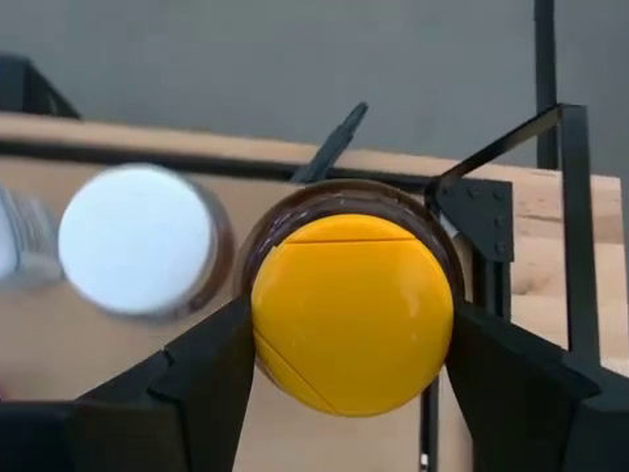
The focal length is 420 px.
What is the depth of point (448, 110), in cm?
130.6
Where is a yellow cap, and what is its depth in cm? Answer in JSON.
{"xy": [351, 296], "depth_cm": 9.4}
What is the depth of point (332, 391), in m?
0.097
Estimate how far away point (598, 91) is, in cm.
142.2
